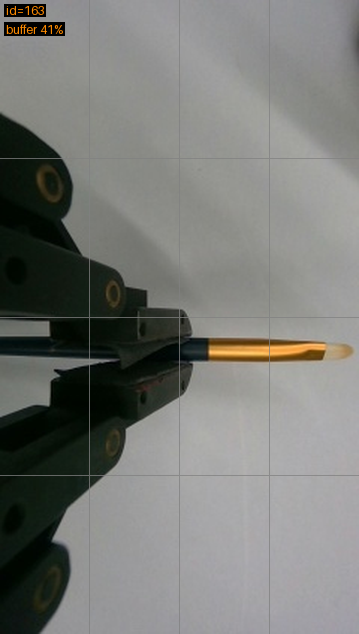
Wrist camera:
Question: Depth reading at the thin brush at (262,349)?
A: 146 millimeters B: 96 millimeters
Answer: B

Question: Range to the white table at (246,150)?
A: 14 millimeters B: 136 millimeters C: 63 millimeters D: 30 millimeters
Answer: B

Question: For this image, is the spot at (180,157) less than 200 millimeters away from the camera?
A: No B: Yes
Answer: B

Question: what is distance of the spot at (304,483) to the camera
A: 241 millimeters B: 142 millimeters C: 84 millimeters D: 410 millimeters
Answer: B

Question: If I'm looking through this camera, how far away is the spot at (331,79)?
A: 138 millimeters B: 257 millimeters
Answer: A

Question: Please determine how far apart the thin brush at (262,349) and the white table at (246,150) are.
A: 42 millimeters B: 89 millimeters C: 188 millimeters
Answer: B

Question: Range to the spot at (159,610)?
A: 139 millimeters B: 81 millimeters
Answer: A

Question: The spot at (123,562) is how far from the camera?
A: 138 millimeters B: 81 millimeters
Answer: A

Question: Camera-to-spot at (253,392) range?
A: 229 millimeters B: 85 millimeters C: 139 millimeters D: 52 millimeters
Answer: C

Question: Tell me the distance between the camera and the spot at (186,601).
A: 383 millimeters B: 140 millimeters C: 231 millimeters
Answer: B

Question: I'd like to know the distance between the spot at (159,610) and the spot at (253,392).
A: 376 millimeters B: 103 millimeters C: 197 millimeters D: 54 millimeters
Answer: B

